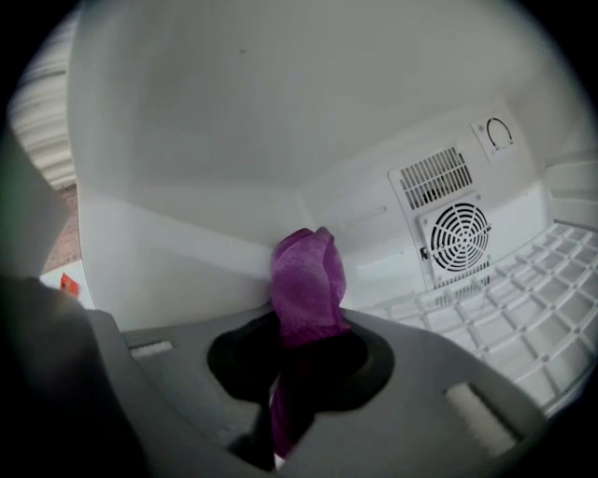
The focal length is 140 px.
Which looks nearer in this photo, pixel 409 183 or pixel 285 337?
pixel 285 337

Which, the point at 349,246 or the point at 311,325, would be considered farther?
the point at 349,246

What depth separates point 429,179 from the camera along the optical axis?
0.114 m

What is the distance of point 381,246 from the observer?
15.1 cm

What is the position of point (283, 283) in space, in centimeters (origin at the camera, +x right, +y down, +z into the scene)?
(-1.2, 3.3, 9.2)

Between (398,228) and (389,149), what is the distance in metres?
0.087

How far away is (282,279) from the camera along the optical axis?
94mm

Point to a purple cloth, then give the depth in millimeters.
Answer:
[307,281], 88 millimeters

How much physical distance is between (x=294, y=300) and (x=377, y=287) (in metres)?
0.133

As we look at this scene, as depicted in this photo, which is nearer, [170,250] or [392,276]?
[170,250]

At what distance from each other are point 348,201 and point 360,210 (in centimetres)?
1.7

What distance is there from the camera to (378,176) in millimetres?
135

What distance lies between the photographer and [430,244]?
12.5 cm

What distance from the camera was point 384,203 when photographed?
5.50 inches

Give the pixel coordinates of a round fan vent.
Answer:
(455, 234)

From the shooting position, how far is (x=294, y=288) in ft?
0.286

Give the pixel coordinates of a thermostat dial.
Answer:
(497, 133)

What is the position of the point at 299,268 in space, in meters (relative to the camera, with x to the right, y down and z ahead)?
(-0.002, 0.022, 0.093)

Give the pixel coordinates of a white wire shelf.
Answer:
[509, 328]

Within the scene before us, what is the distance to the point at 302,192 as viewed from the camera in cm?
17.6

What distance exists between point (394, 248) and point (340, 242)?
6.5 cm
